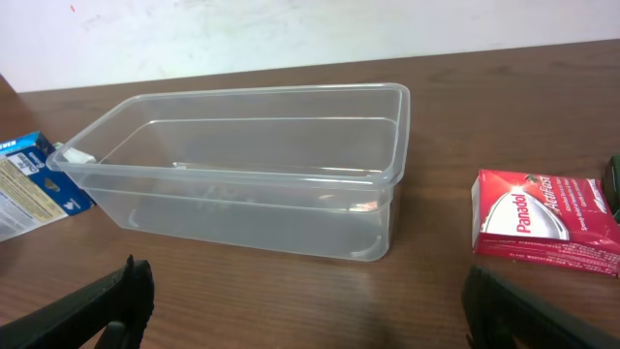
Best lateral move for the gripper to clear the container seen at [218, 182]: right.
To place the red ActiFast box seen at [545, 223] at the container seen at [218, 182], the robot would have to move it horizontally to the left in the image.
